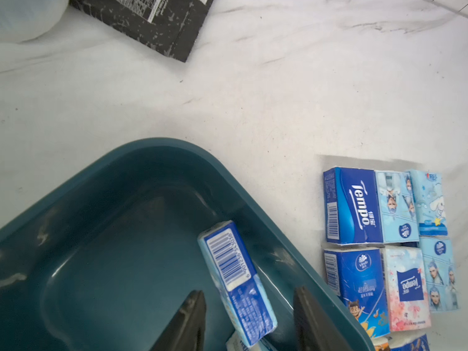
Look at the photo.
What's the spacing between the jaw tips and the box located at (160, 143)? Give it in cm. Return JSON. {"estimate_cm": 9.3}
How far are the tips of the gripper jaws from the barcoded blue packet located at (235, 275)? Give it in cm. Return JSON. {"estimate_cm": 5.3}
